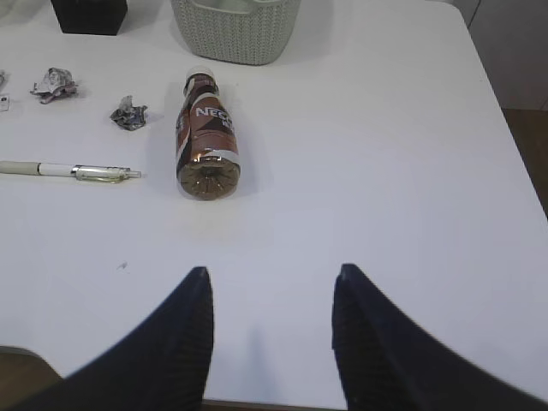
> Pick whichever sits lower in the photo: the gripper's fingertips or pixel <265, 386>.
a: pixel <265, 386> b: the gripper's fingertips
a
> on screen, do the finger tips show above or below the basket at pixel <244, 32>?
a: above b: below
b
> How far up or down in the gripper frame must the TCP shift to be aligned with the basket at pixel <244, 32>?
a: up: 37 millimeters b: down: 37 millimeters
a
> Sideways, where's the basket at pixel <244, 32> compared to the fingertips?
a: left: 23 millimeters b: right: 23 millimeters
a
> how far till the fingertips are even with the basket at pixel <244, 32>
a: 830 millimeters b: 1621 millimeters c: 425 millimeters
c
